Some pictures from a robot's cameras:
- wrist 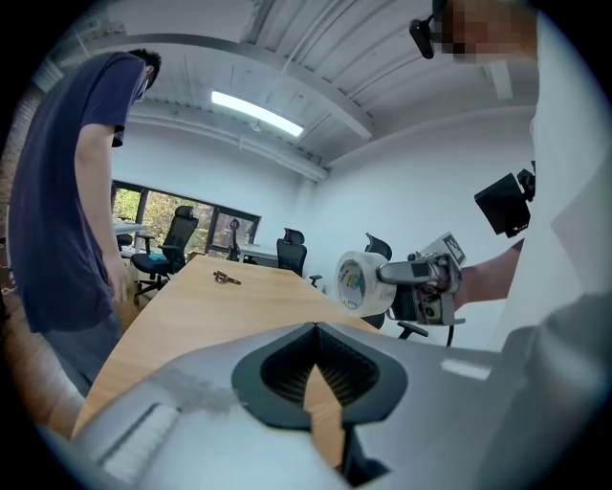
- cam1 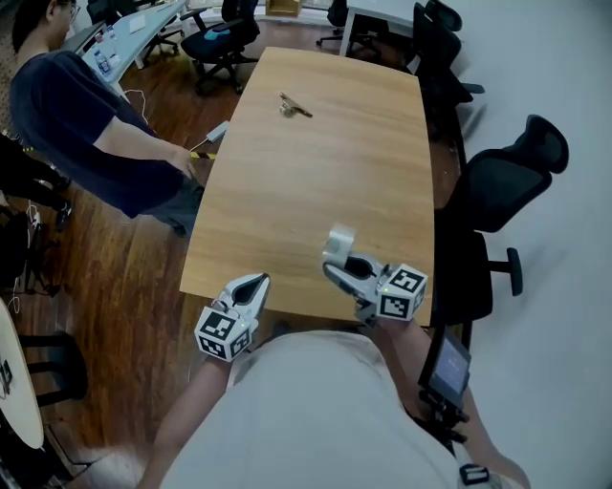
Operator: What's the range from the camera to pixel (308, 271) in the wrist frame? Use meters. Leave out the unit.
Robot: 2.57
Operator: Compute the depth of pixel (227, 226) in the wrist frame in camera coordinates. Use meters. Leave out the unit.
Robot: 2.71
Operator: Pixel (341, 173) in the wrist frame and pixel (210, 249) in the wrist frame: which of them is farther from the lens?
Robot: pixel (210, 249) in the wrist frame
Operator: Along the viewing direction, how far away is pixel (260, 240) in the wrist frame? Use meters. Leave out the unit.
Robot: 2.97
